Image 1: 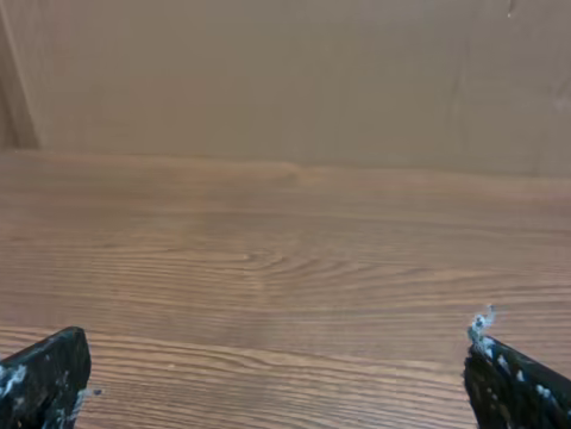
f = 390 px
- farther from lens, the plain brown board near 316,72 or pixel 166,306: The plain brown board near 316,72.
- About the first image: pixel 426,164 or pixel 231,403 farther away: Pixel 426,164.
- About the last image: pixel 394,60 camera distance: 21.0 in.
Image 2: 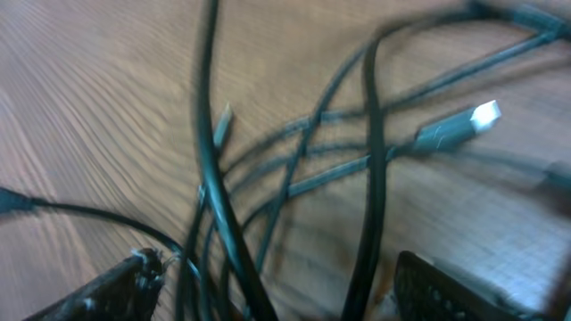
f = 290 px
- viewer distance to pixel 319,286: 5.1 in.
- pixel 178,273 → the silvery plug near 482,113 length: 6.8 in.
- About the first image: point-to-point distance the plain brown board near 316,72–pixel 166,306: 15.2 in.
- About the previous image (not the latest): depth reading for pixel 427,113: 22.2 in.
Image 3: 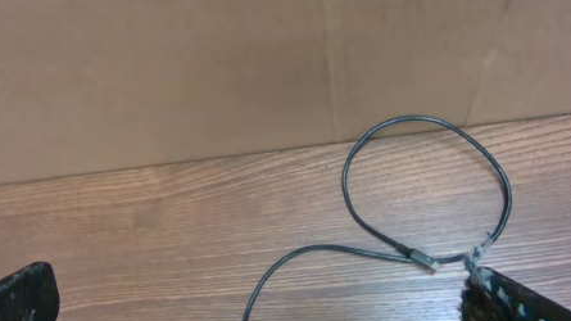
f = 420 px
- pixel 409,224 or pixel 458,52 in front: Pixel 458,52.
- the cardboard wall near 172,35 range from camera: 13.1 in.
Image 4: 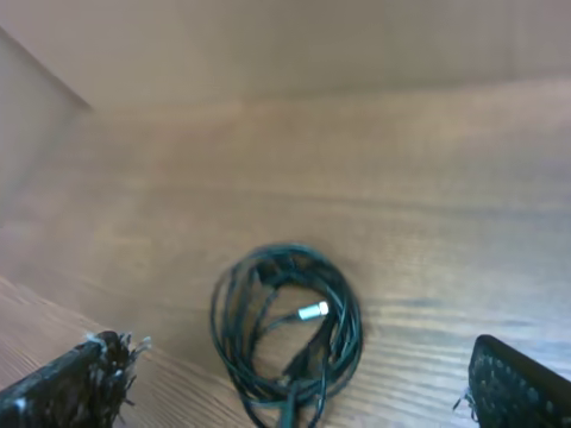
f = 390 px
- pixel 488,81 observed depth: 16.1 in.
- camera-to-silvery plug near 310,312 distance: 14.5 in.
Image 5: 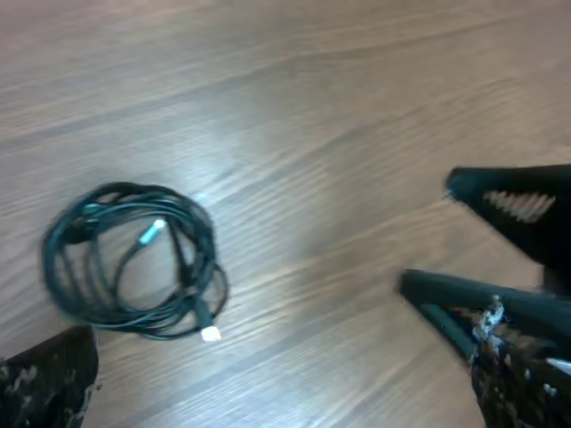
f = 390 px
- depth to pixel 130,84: 15.6 in.
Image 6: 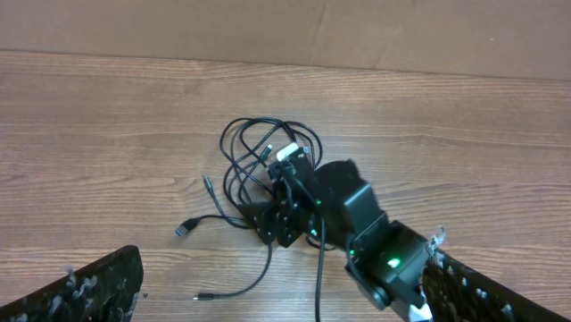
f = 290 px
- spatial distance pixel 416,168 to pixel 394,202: 3.5 in.
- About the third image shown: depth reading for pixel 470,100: 17.4 in.
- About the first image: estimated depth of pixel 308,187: 21.2 in.
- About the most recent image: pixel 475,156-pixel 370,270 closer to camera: Pixel 370,270.
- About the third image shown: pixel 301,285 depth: 17.3 in.
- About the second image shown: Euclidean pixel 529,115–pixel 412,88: 2.0 in.
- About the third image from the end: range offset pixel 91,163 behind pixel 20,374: 8.5 in.
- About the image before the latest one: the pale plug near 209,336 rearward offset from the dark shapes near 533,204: 7.0 in.
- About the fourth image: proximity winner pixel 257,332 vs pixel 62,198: Pixel 257,332.
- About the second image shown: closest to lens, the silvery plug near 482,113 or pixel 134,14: The silvery plug near 482,113.
